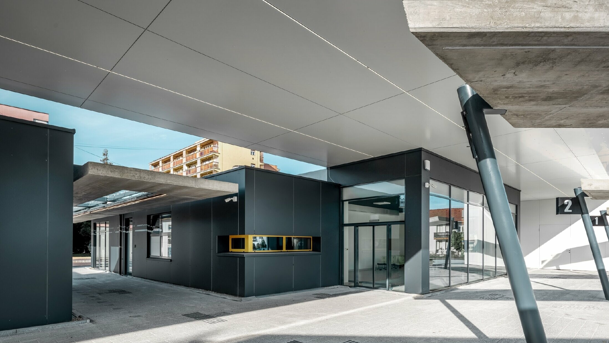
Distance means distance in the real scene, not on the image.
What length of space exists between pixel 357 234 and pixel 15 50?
9763mm

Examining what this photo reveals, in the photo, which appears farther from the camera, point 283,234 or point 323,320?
point 283,234

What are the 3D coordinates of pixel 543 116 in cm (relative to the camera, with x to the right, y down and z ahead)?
(201, -47, 332)

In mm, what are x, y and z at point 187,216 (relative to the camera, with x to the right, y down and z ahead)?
(-3703, 1422, 12547)

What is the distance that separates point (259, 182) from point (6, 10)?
6.88 metres

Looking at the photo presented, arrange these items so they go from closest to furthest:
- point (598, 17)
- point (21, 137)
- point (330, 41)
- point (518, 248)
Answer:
point (598, 17)
point (518, 248)
point (330, 41)
point (21, 137)

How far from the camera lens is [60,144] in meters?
7.10

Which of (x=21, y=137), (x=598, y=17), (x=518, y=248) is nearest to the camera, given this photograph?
(x=598, y=17)

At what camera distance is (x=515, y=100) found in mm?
3014

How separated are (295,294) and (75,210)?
10.9m

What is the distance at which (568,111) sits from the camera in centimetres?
322

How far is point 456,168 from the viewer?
516 inches

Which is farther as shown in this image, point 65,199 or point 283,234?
point 283,234

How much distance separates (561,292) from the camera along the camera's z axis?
448 inches

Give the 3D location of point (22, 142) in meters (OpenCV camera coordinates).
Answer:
(-4.73, -0.49, 6.66)

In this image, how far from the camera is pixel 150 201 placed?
11992 millimetres

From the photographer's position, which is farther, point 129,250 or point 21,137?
point 129,250

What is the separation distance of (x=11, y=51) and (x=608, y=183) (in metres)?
11.5

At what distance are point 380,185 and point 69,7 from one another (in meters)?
9.36

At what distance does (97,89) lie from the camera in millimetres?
6781

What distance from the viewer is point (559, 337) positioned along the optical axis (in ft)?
20.5

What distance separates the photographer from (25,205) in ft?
21.7

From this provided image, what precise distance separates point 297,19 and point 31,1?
113 inches
